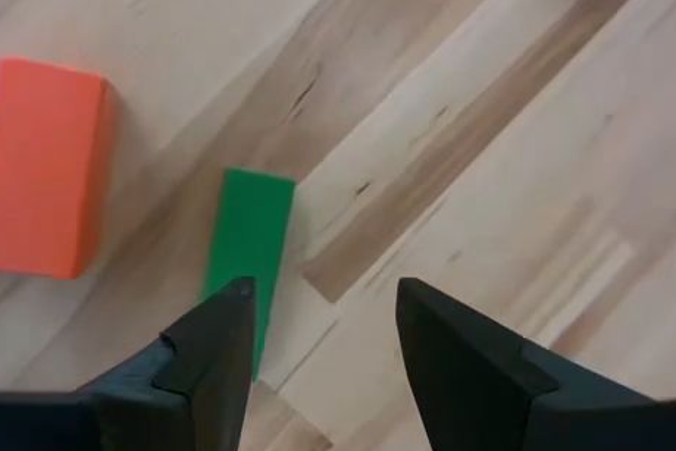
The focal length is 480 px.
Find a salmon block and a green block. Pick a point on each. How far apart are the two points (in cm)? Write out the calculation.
Salmon block: at (50, 121), depth ~ 13.0 cm
Green block: at (256, 194), depth ~ 16.2 cm
Difference across the image ~ 5.8 cm
Depth difference = 16.2 - 13.0 = 3.2 cm
Total distance = sqrt(difference across the image**2 + depth difference**2) = sqrt(5.8**2 + 3.2**2) = 6.6 cm
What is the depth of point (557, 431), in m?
0.056
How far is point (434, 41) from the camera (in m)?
0.176
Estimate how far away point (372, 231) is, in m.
0.180
